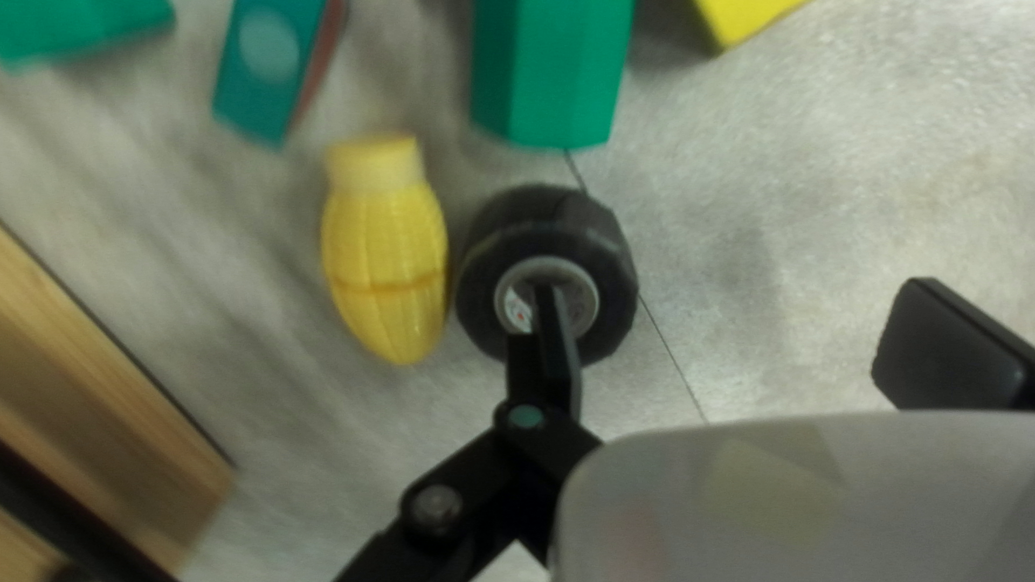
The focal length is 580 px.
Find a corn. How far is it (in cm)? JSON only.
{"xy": [386, 260], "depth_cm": 16.4}
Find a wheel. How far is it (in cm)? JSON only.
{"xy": [540, 239], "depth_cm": 16.4}
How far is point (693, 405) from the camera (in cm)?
23.2
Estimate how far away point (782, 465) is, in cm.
7.6
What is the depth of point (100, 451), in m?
0.213
